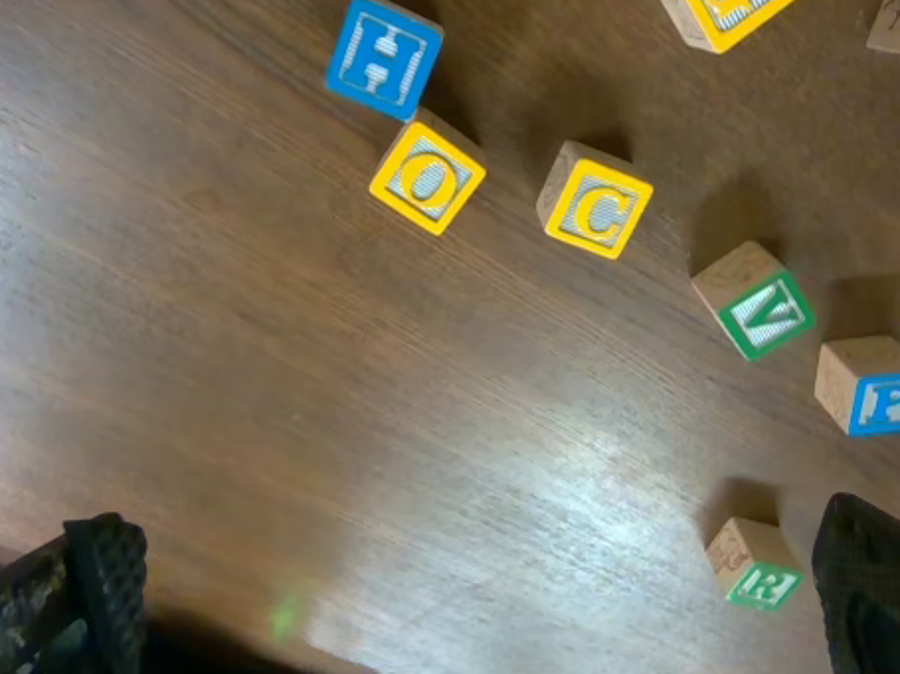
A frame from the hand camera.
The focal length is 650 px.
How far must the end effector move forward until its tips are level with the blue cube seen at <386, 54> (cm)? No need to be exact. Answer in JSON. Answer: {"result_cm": 15}
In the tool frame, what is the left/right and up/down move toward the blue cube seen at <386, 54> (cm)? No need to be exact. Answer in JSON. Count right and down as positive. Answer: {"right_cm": -2, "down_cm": -6}
